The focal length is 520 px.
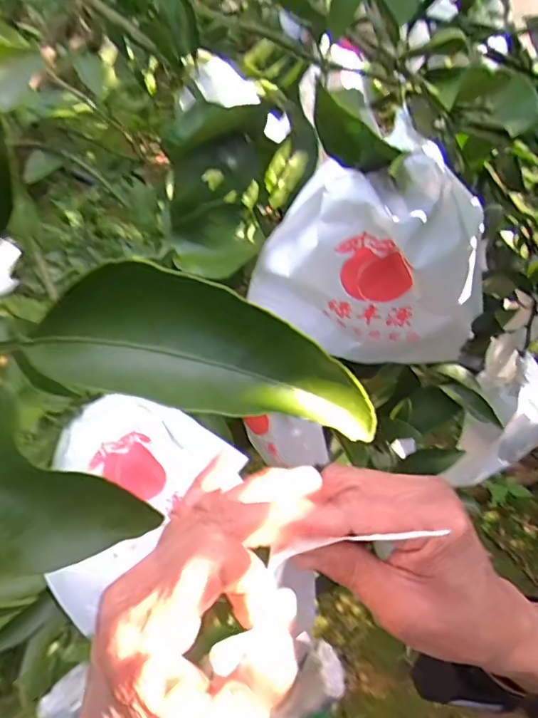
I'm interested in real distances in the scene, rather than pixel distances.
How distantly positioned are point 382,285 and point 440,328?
0.051 metres

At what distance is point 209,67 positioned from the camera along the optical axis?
0.540 meters

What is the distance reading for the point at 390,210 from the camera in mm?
277

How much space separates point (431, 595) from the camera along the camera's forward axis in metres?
0.230

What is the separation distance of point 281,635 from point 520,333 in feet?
1.057

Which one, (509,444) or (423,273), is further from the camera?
(509,444)

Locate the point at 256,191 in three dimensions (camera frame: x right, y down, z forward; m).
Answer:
(-0.009, -0.118, 0.368)

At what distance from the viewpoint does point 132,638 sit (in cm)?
17.3

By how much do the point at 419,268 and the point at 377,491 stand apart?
0.125 m

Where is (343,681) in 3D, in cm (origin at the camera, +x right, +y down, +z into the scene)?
(6.0, 26.0, 42.2)

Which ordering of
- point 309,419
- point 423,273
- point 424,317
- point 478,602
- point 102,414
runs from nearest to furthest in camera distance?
1. point 478,602
2. point 423,273
3. point 424,317
4. point 102,414
5. point 309,419

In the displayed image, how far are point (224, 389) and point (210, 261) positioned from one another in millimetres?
139

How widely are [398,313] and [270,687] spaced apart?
21.9cm

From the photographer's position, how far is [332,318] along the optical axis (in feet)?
1.149

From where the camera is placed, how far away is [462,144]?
13.69 inches

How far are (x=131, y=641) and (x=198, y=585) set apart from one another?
0.027 metres

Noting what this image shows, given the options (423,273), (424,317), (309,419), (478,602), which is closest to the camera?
(478,602)

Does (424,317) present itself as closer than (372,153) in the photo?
No

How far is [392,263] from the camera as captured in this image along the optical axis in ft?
0.974

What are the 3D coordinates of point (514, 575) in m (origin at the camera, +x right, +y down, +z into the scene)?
(0.613, 0.541, 1.304)

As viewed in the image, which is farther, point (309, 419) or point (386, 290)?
point (309, 419)

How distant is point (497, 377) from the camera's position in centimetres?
46.3

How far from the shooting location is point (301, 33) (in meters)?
0.337
